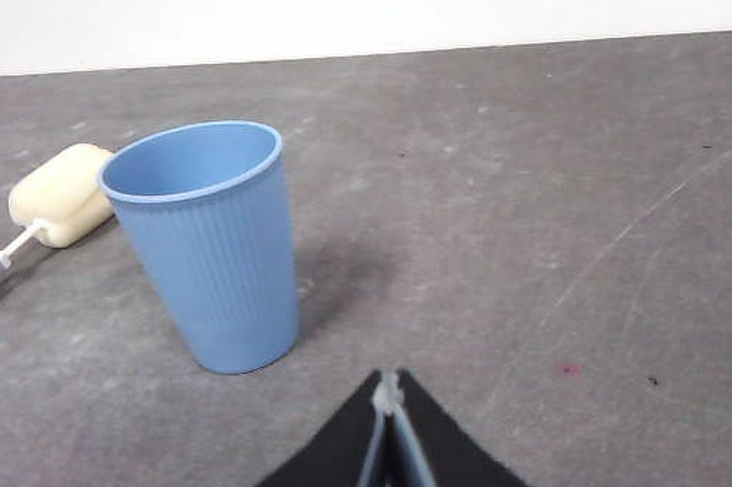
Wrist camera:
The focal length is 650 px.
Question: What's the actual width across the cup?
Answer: 6.7cm.

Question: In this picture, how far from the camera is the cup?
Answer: 26.0cm.

